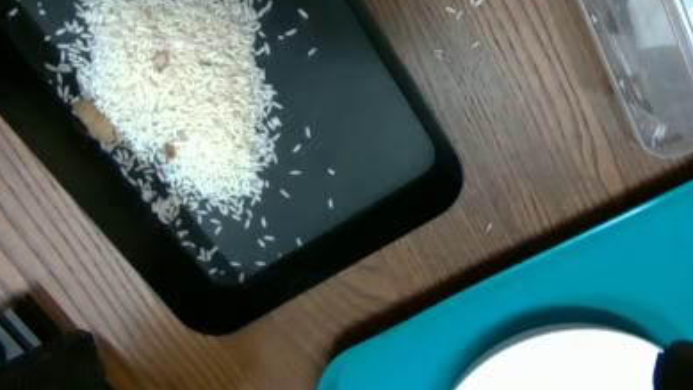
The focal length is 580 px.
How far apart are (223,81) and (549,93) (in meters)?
0.19

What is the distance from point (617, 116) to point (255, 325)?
0.27m

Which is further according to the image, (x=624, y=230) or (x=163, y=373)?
(x=163, y=373)

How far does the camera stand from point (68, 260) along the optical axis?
0.38m

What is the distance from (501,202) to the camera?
358 millimetres

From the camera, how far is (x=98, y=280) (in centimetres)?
38.2

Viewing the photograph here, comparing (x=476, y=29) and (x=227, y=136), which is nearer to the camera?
(x=476, y=29)

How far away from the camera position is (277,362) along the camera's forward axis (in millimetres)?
405

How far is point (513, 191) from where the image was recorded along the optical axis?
0.36 m

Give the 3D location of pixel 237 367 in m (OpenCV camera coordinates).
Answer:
(-0.073, 0.117, 0.406)

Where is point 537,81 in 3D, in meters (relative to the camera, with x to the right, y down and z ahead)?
(0.112, -0.067, 0.329)

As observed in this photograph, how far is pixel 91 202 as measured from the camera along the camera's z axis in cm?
32.7

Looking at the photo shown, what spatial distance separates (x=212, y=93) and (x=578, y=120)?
0.707 feet

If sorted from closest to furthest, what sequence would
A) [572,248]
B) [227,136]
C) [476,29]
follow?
[476,29]
[227,136]
[572,248]

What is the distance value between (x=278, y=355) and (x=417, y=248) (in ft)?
0.40

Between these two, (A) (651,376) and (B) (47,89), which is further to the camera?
(A) (651,376)

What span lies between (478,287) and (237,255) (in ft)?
0.51

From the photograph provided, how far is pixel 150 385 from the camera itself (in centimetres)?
41.2

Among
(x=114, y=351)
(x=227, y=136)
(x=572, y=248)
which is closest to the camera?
(x=227, y=136)

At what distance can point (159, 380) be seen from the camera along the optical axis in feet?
1.35

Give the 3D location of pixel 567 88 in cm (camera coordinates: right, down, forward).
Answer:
(13.0, -6.3, 33.0)

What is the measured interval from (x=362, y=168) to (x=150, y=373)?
20.5 centimetres

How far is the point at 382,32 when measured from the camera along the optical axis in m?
0.32
